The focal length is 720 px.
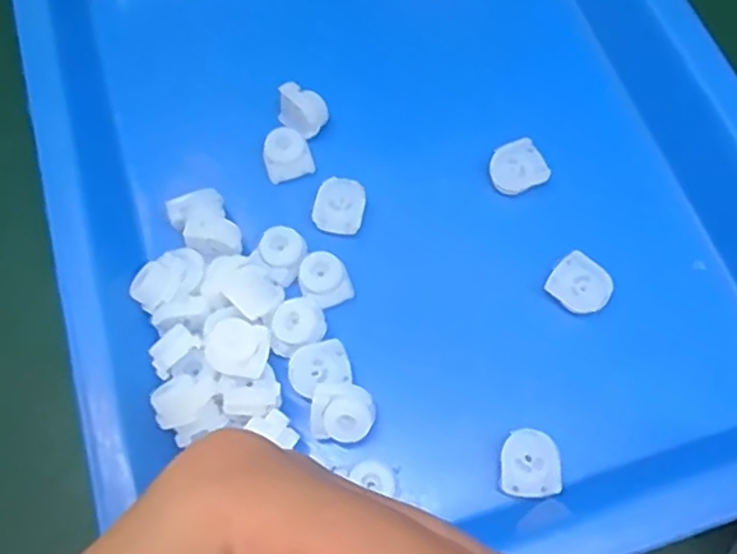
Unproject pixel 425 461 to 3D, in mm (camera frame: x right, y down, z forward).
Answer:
(17, 56, 217)

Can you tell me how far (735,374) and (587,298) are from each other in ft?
0.16

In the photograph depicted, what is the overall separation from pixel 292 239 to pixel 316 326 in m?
0.03

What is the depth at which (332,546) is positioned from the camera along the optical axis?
10.2cm

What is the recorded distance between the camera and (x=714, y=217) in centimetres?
23.6

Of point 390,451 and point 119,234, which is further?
point 119,234

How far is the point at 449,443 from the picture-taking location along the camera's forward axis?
0.22 metres

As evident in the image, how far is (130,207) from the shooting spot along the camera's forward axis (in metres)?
0.25

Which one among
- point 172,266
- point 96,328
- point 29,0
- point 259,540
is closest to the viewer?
point 259,540

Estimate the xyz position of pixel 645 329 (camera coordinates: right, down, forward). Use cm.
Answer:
(9.1, 1.7, 23.6)

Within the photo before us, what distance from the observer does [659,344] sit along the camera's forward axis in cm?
23.2

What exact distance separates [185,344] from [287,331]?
0.03m

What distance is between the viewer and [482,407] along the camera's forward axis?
0.745ft

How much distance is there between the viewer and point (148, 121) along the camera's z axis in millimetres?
279

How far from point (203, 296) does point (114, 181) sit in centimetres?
5.9

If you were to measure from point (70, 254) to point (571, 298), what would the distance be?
156 millimetres

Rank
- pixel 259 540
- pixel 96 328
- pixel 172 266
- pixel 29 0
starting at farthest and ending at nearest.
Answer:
pixel 29 0
pixel 172 266
pixel 96 328
pixel 259 540

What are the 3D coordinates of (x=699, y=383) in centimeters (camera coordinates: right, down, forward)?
(10.2, 3.3, 22.1)

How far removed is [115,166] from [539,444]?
0.561 ft

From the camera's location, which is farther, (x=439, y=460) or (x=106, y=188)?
(x=106, y=188)

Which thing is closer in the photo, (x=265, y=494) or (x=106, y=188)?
(x=265, y=494)

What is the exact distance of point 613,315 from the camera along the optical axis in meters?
0.24

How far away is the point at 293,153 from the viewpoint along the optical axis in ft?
0.82
